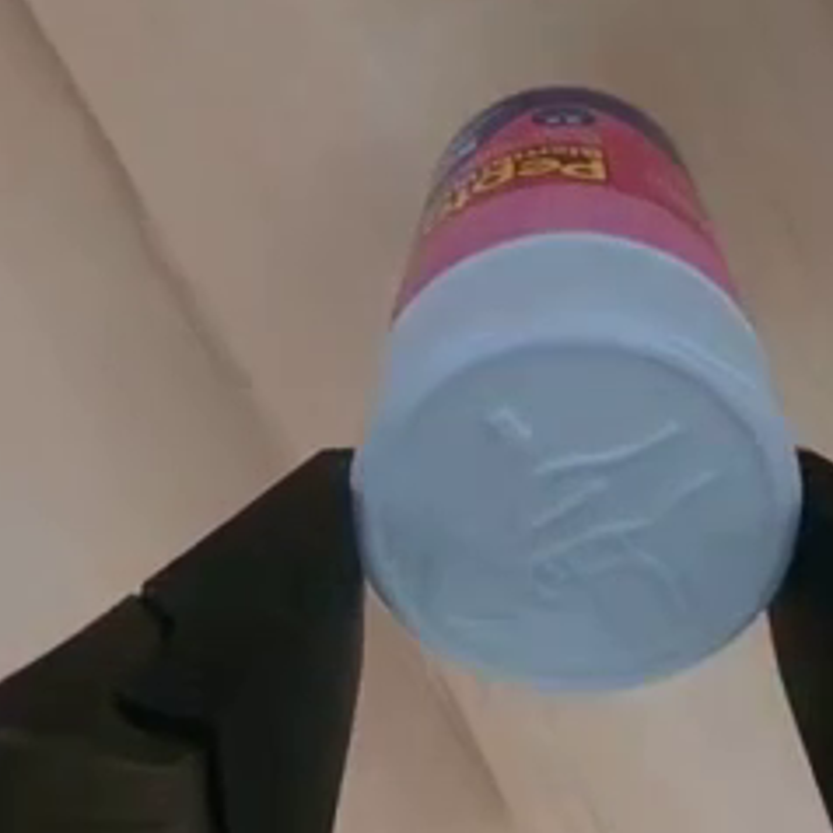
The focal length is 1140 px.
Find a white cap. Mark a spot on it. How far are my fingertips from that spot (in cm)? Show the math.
Where the fingertips would meet: at (579, 491), depth ≈ 10.9 cm
White cap: at (572, 470), depth ≈ 9.0 cm
Forward = object depth - fingertip depth = 9.0 - 10.9 = -1.9 cm
Right of the fingertips ≈ -0.2 cm
Down from the fingertips ≈ -0.5 cm
Distance = sqrt(forward^2 + right^2 + down^2) = sqrt((-1.9)^2 + (-0.2)^2 + (-0.5)^2) = 2.0 cm
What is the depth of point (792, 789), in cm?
20.7
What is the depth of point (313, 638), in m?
0.079
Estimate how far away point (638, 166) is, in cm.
12.4
